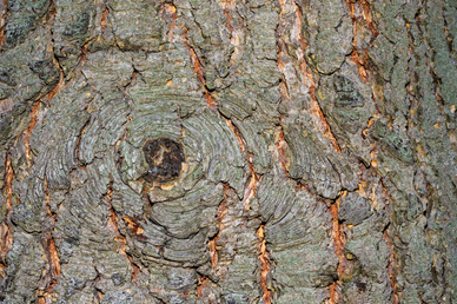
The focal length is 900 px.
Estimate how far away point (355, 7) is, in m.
0.757
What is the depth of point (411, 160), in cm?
75.0
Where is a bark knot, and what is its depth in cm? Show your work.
Location: (163, 159)
Edges: (159, 182), (166, 138)
Size in the image = sqrt((166 - 159)^2 + (182 - 138)^2) = 45 px
Physical size ≈ 3.6 cm
Distance from the camera = focal length * physical size / size in the image = 900 * 3.6 / 45 = 72.0 cm
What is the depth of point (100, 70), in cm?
74.3
